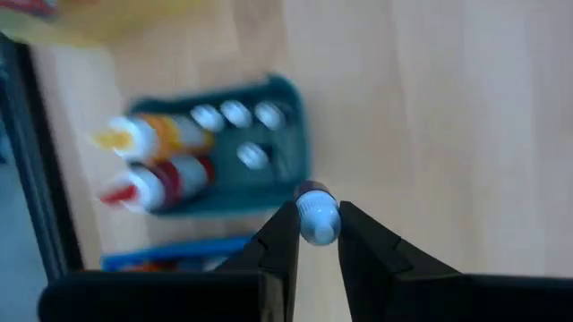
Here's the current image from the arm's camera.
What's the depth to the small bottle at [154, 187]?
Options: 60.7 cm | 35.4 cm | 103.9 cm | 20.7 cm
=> 20.7 cm
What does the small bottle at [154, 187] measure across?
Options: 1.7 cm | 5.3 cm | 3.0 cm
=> 3.0 cm
